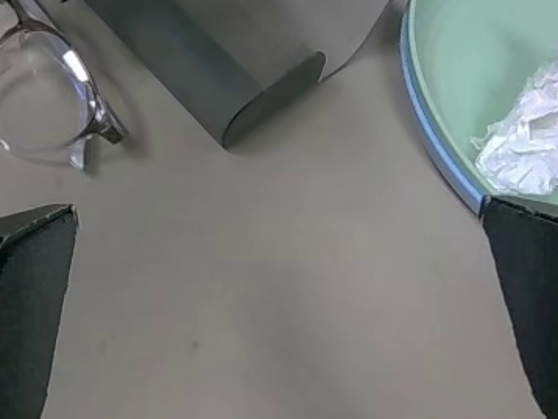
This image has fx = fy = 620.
Taking 13 centimeters as the threshold, is the light blue plate beyond it from the camera? Answer yes or no.
=> yes
